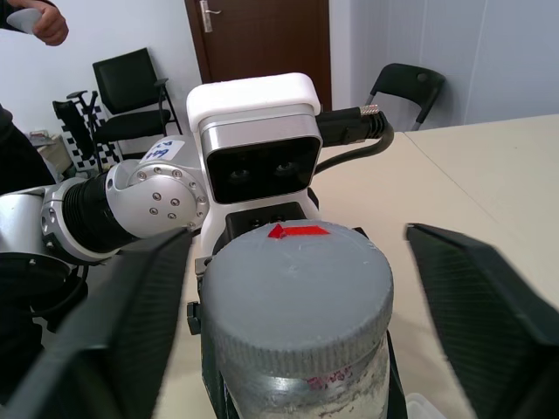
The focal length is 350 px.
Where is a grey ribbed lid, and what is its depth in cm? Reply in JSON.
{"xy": [298, 305], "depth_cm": 7.6}
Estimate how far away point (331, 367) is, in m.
0.071
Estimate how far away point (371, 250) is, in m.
0.089
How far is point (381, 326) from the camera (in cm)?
7.5
